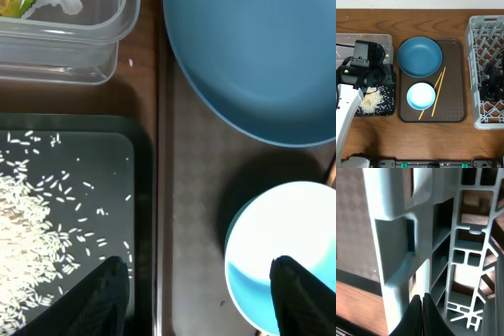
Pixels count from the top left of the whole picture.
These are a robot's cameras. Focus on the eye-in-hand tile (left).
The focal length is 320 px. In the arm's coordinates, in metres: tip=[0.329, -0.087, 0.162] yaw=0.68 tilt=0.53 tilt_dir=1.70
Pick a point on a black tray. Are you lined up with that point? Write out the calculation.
Black tray: at (101, 143)
Spot straight below the gripper: (135, 199)
Error right in the picture ≈ -0.025 m
Error up in the picture ≈ 0.044 m
Picture right, in the arm's axes = (cos(yaw), sin(yaw)) = (cos(0.68), sin(0.68)) = (0.778, 0.629)
Picture up, in the arm's axes = (-sin(yaw), cos(yaw)) = (-0.629, 0.778)
Move = error right × picture right + error up × picture up = -0.025 × (0.778, 0.629) + 0.044 × (-0.629, 0.778) = (-0.047, 0.019) m
Goal = tip + move = (0.329, -0.087) + (-0.047, 0.019) = (0.282, -0.068) m
Distance to move = √((-0.047)² + 0.019²) = 0.051 m
Lined up (within 0.02 m)? 0.051 ≥ 0.02, so no
